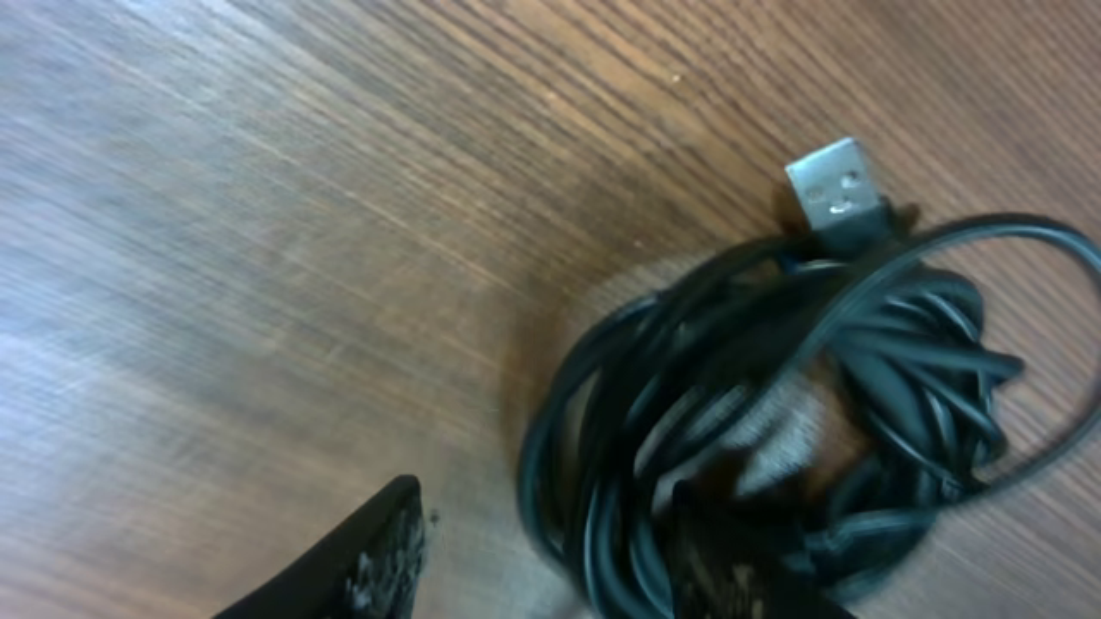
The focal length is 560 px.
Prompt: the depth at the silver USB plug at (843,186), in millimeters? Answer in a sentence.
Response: The estimated depth of the silver USB plug at (843,186) from the camera is 117 millimeters.

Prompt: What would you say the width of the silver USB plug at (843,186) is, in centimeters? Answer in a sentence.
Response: To grasp the silver USB plug at (843,186), the gripper must open about 1.7 centimeters.

